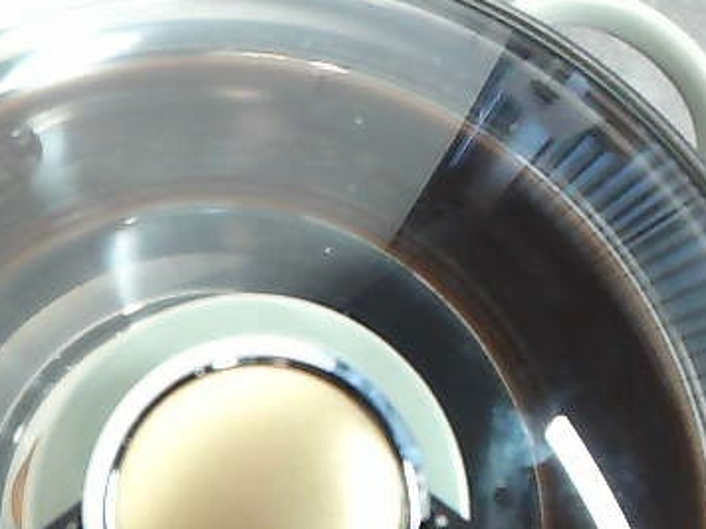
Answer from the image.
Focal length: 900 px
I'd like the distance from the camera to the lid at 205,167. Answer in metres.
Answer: 0.168 meters
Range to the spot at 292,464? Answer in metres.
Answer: 0.108 meters
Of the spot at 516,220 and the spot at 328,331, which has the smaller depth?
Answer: The spot at 328,331
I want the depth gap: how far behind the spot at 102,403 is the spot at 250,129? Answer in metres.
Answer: 0.043 meters
